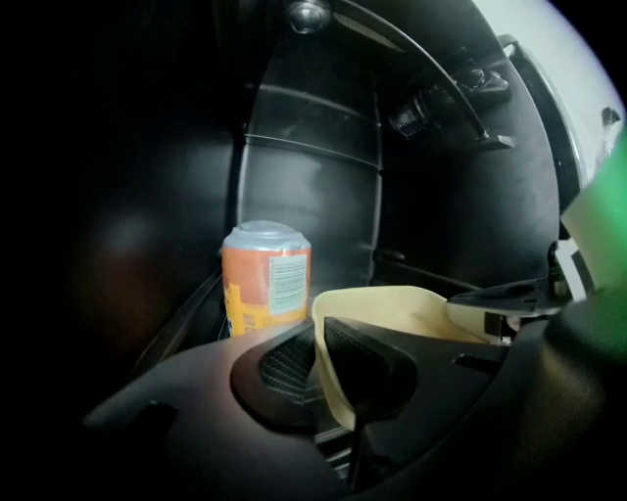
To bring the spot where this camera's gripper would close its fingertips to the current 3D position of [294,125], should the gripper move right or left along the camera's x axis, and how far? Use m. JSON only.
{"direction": "left", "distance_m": 0.046}

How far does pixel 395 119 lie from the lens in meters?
0.198

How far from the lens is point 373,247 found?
324 millimetres

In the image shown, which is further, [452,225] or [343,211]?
[343,211]

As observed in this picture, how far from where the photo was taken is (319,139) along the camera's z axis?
0.813 ft

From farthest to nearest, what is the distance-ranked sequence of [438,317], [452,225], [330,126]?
[330,126] → [452,225] → [438,317]

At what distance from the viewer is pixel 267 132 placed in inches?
8.49

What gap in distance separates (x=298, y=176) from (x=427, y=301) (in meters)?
0.275

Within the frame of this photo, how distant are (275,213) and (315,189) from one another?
0.285 ft

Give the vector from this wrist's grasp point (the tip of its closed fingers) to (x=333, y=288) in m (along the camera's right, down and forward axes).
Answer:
(0.032, 0.033, 0.198)

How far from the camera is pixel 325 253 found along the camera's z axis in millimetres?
290

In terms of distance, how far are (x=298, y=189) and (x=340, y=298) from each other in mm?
198

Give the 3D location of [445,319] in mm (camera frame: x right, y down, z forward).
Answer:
(155, 86, 132)

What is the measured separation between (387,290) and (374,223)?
0.643 feet

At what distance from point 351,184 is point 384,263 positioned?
0.182 m

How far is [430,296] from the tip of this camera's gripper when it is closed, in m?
0.137

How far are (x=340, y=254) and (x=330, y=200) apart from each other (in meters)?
0.112

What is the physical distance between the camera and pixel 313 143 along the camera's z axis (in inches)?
9.65

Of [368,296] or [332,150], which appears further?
[332,150]

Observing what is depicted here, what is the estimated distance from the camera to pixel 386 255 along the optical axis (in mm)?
297

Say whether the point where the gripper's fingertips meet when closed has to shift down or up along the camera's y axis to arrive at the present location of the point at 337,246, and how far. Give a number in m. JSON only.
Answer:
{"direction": "up", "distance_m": 0.057}

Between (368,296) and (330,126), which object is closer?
(368,296)

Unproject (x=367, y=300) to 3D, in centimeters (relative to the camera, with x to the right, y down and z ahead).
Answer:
(6.0, 6.0, 15.6)

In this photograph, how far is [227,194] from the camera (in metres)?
0.196

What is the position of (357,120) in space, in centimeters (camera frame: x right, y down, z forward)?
(9.5, -28.6, 26.5)

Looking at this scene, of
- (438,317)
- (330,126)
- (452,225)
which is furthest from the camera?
(330,126)

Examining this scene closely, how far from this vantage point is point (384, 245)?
0.306 metres
